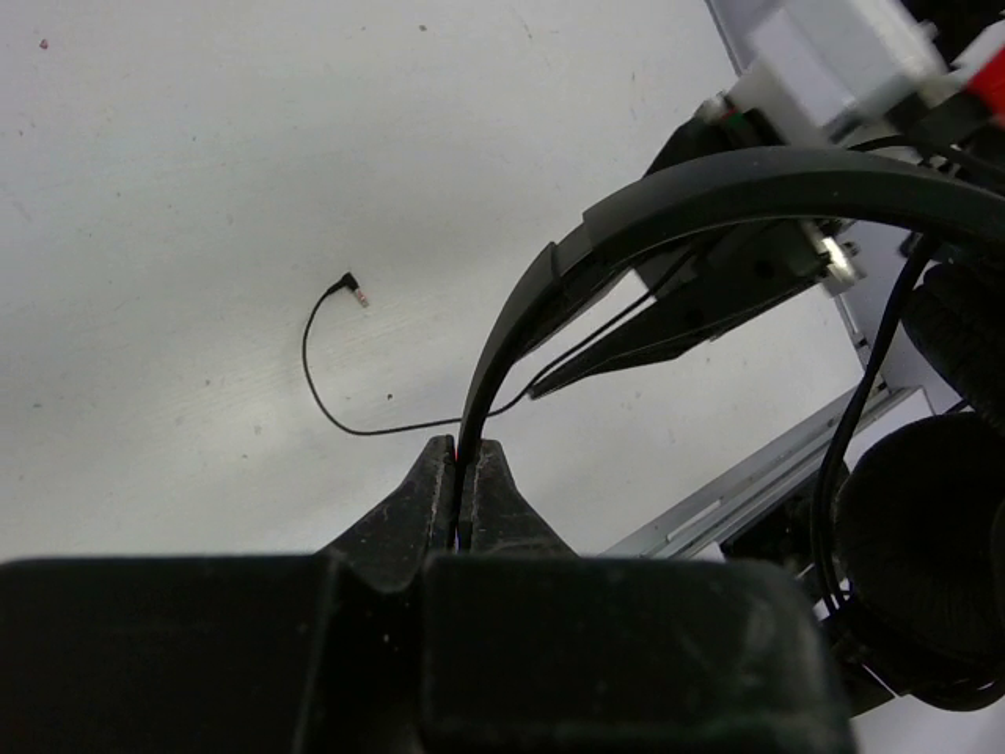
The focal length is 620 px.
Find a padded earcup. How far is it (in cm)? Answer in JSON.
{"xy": [919, 501], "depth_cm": 16.4}
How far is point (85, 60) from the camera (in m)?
0.413
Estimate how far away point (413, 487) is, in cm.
10.9
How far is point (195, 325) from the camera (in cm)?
41.3
